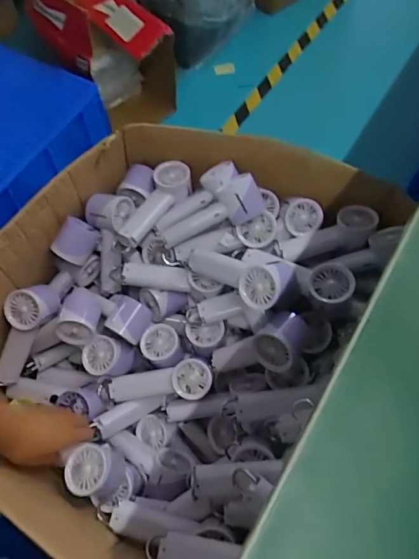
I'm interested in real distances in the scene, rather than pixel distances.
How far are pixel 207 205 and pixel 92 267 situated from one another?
0.802 feet

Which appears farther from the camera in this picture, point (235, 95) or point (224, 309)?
point (235, 95)

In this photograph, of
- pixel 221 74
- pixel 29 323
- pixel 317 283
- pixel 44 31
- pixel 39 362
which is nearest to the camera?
pixel 317 283

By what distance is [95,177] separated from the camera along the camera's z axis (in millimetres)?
697

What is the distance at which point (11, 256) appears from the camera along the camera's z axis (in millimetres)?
633

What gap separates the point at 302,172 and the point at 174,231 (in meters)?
0.23

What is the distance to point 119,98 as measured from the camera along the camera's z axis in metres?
1.32

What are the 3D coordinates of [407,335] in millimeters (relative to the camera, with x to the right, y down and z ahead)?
(258, 73, 553)

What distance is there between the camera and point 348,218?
0.68 meters

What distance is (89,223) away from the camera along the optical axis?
2.375ft

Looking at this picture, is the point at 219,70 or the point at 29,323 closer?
the point at 29,323

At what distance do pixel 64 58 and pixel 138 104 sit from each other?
0.966ft

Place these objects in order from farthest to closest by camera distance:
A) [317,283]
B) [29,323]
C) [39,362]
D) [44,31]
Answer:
[44,31]
[39,362]
[29,323]
[317,283]

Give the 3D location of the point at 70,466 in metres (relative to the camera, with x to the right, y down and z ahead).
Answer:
(-0.191, 0.257, 0.585)

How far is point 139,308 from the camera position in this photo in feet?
2.26

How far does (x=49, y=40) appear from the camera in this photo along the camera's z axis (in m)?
1.05

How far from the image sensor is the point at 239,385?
69.6 cm

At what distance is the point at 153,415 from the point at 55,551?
0.991 ft

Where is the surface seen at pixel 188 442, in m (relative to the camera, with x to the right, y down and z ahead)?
(-0.034, 0.269, 0.702)

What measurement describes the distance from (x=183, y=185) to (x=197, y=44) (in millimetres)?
854

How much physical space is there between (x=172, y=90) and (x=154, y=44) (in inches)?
6.23

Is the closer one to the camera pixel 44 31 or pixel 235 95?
pixel 44 31

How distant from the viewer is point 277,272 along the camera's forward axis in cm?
59.2
